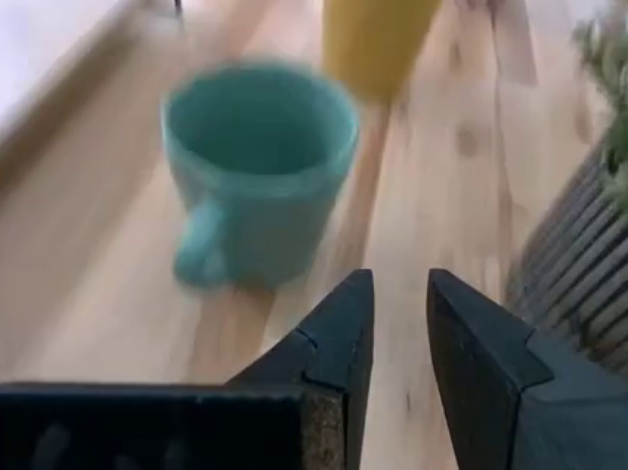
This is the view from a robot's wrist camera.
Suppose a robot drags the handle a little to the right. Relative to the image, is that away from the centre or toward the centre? Toward the centre.
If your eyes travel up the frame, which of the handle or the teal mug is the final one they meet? The teal mug.
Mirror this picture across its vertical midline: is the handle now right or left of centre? Right.
